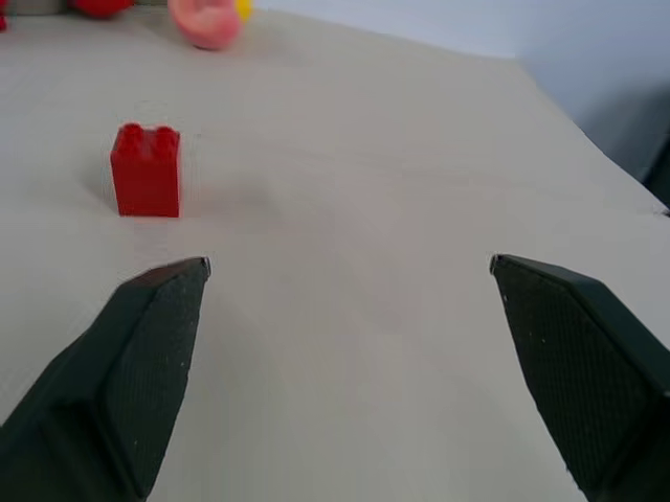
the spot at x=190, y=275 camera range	9.0 centimetres.
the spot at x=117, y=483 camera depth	6.2 centimetres.
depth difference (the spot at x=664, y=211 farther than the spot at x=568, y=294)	30.2 centimetres.
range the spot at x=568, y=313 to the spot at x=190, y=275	7.5 centimetres.
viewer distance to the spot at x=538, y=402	8.2 centimetres.
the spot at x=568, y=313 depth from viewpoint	7.2 centimetres.
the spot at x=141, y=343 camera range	6.6 centimetres.
